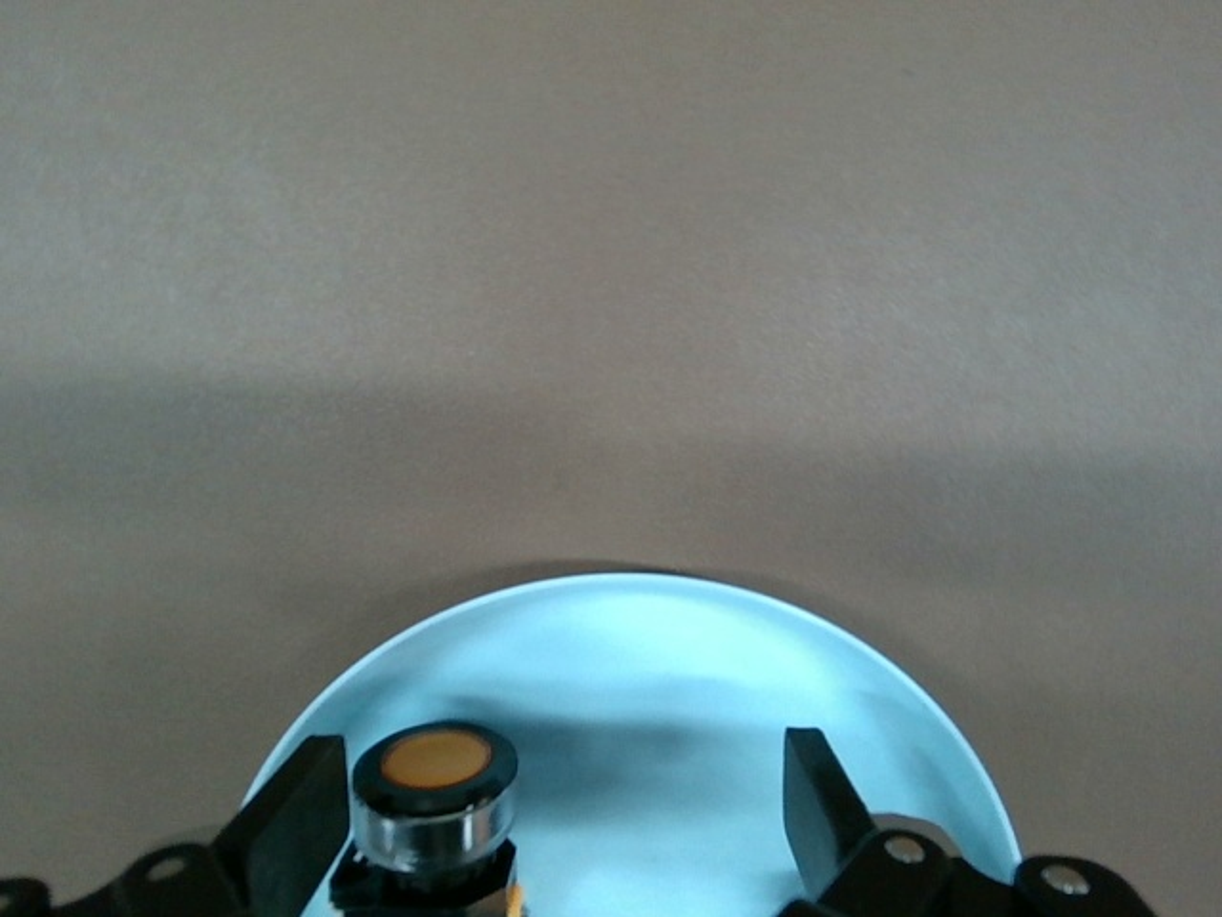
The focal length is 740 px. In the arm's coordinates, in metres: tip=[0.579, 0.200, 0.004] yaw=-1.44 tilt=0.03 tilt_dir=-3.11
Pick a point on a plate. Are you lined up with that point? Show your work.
Plate: pixel (646, 692)
Going straight down, the gripper lands at: (573, 723)
Gap right in the image ≈ 0.017 m
Gap up in the image ≈ 0.007 m
Image right, in the arm's axes = (cos(yaw), sin(yaw)) = (cos(-1.44), sin(-1.44)) = (0.130, -0.991)
Image up, in the arm's axes = (-sin(yaw), cos(yaw)) = (0.991, 0.130)
Move = gap right × image right + gap up × image up = 0.017 × (0.130, -0.991) + 0.007 × (0.991, 0.130) = (0.009, -0.016) m
Goal = tip + move = (0.579, 0.200) + (0.009, -0.016) = (0.588, 0.184) m
Length of the move = √(0.009² + (-0.016)²) = 0.018 m
Lined up (within 0.02 m)? 0.018 < 0.02, so yes
